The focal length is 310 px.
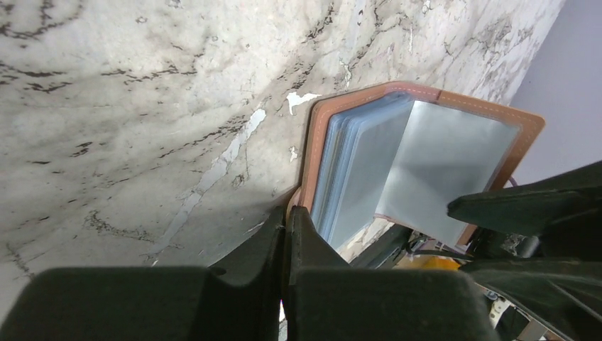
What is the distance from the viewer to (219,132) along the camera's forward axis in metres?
0.101

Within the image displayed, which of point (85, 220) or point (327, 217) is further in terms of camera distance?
point (327, 217)

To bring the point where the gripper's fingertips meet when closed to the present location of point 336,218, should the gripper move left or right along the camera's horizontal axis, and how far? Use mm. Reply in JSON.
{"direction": "right", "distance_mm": 25}

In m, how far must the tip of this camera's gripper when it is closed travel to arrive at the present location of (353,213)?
0.052

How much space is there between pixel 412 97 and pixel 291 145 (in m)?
0.088

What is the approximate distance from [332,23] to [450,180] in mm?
127

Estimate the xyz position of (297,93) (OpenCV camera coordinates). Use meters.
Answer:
(-0.002, -0.032, 0.120)

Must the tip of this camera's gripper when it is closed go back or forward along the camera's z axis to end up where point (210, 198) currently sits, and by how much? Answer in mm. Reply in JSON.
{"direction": "back", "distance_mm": 37}

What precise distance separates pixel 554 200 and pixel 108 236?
204 mm

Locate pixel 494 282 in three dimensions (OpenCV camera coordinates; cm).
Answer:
(9.5, 5.4, 15.3)

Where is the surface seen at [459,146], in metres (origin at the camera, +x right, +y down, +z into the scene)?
(0.092, -0.017, 0.181)

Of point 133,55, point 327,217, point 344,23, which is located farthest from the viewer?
point 327,217

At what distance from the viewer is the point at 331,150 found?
14.4 centimetres

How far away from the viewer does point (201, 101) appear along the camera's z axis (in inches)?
3.55

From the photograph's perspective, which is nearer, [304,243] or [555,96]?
[304,243]

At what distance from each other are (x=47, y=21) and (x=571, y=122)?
2.483 ft

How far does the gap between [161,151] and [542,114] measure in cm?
73.0

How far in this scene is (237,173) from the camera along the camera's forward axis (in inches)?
4.61

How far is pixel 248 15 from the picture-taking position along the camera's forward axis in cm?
8.8

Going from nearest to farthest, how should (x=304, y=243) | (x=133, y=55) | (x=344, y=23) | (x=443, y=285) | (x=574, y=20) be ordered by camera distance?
(x=443, y=285)
(x=133, y=55)
(x=304, y=243)
(x=344, y=23)
(x=574, y=20)

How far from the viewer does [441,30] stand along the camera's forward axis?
19.2 cm

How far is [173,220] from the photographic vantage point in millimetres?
105

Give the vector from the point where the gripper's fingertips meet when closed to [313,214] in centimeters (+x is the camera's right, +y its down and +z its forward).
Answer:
(1.2, 0.3, 1.5)

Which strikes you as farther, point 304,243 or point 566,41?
point 566,41

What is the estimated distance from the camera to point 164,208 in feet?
0.325

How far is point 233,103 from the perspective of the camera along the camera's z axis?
9.9cm

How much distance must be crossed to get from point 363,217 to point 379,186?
2.4 cm
